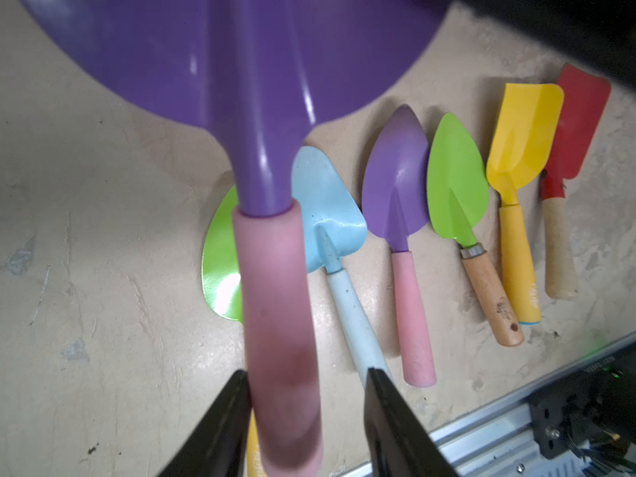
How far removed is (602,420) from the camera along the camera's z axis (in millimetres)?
307

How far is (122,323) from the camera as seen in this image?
190mm

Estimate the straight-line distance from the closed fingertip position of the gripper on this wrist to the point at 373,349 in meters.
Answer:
0.125

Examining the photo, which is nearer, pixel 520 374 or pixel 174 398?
pixel 174 398

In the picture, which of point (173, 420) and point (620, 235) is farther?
point (620, 235)

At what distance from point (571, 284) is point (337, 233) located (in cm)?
21.1

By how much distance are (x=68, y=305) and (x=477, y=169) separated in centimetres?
33.8

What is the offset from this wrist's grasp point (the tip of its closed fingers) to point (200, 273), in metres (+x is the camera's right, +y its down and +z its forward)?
(-0.086, -0.023, 0.104)

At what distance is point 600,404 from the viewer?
0.304 metres

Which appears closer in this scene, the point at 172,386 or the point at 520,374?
the point at 172,386

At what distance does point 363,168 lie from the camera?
0.741ft

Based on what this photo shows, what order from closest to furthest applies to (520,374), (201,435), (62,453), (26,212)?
(201,435), (26,212), (62,453), (520,374)

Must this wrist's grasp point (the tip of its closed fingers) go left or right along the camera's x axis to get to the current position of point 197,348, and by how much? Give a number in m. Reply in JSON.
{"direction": "left", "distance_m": 0.090}

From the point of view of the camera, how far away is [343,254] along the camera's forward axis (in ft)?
0.726

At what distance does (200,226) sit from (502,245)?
269 millimetres

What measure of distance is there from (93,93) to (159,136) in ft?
0.153

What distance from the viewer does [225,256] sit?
0.641 ft

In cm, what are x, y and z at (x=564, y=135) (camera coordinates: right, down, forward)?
(23.7, -9.3, 26.1)

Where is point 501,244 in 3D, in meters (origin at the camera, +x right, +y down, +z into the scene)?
(0.175, 0.005, 0.259)

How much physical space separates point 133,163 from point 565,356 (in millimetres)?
454

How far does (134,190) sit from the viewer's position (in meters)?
0.184

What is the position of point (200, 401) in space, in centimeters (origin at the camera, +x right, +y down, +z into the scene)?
(-9.2, 11.9, 21.0)

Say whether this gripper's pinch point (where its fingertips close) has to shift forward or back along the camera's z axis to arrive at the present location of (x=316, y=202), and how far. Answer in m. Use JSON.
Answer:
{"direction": "forward", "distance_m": 0.110}

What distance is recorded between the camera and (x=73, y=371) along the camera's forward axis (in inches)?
7.31

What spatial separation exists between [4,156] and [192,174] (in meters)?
0.112

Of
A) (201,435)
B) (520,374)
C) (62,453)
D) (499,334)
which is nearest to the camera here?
(201,435)

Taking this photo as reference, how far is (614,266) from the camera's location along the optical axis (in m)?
0.312
